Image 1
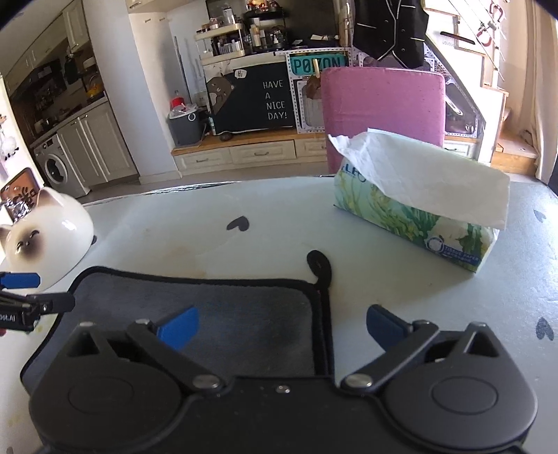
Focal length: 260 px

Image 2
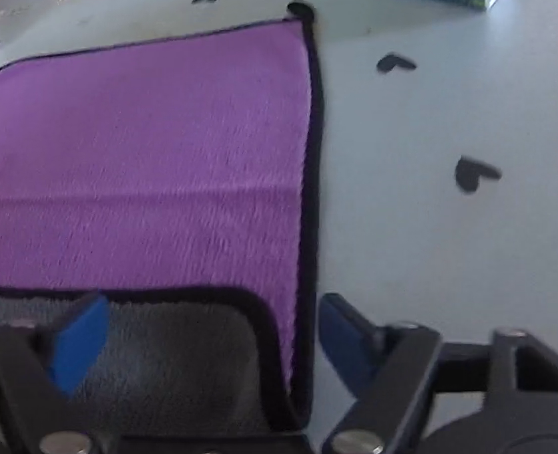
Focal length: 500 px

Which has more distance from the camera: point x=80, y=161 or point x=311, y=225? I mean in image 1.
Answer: Point x=80, y=161 is more distant.
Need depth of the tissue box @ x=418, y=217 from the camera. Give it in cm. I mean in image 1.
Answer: That's 20.0 cm.
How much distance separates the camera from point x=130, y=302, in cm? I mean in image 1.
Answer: About 21.6 cm from the camera.
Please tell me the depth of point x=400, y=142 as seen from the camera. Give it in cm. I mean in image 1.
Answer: Maybe 21.2 cm.
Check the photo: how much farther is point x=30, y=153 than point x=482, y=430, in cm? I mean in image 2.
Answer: 22.3 cm behind.
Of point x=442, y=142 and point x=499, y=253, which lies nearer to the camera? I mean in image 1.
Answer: Point x=499, y=253 is nearer.
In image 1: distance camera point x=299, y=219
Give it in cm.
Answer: Roughly 28.2 cm from the viewpoint.
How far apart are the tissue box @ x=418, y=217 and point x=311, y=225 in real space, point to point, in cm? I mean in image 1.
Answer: Best guess: 11.2 cm.
